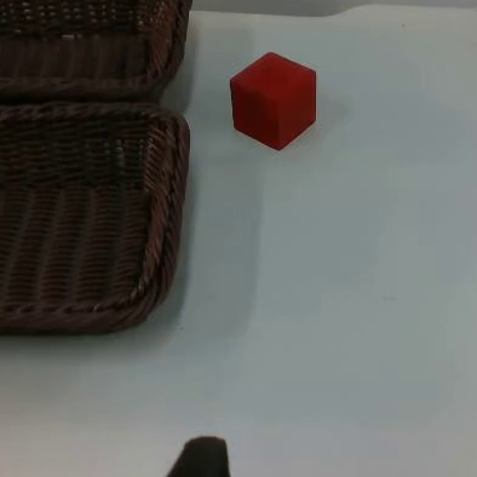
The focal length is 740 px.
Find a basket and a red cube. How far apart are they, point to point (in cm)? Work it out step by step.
Basket: pixel (27, 217), depth ≈ 53.6 cm
Red cube: pixel (275, 92), depth ≈ 56.3 cm
Gap across the image ≈ 20.5 cm
Depth gap = 56.3 − 53.6 = 2.7 cm
Distance = √(gap across the image² + depth gap²) = √(20.5² + 2.7²) = 20.7 cm
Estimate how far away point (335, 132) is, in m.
0.61
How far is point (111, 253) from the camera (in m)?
0.51
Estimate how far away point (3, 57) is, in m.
0.66
